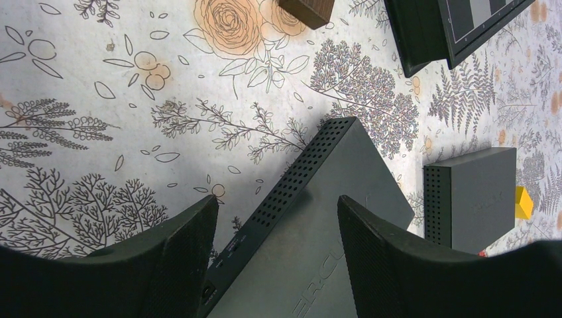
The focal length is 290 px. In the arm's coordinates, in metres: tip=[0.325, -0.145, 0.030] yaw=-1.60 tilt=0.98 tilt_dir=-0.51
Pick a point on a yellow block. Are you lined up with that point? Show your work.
Yellow block: at (523, 202)
Going straight down, the gripper lands at: (257, 192)
Gap right in the image: about 0.379 m
Gap up in the image: about -0.041 m
Image right, in the arm's axes = (cos(yaw), sin(yaw)) = (cos(-1.60), sin(-1.60)) = (-0.029, -1.000)
Image up, in the arm's axes = (-sin(yaw), cos(yaw)) = (1.000, -0.029)
Move = gap right * image right + gap up * image up = 0.379 * (-0.029, -1.000) + (-0.041) * (1.000, -0.029) = (-0.052, -0.378) m
New position = tip + move = (0.325, -0.145) + (-0.052, -0.378) = (0.273, -0.523) m
Distance to move = sqrt((-0.052)^2 + (-0.378)^2) = 0.382 m
Lined up (within 0.02 m)? 0.382 >= 0.02, so no
